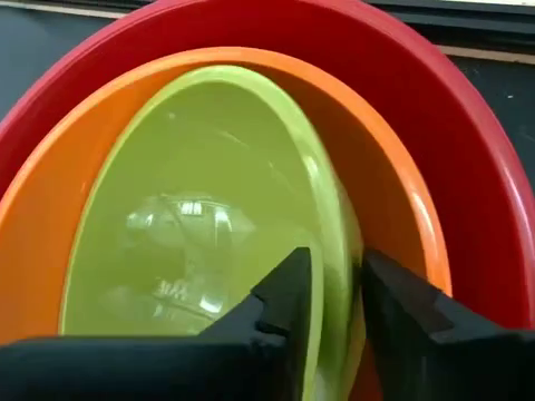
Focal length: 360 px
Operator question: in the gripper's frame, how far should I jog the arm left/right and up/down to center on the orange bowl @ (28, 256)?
14.5 centimetres to the left / 3.4 centimetres down.

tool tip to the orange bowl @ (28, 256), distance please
Approx. 16.2 centimetres.

